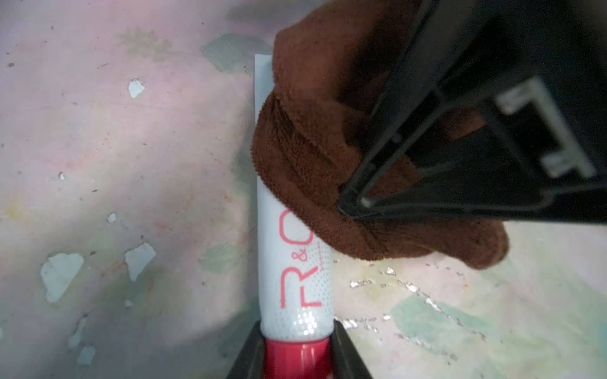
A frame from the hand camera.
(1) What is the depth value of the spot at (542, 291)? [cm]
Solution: 10.9 cm.
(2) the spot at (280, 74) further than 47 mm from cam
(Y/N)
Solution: Y.
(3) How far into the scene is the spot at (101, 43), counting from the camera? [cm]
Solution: 13.1 cm.
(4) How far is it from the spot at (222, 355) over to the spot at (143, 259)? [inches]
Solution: 2.2 in.
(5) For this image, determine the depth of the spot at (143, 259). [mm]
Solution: 101 mm.
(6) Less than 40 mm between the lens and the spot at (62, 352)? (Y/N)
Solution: N.
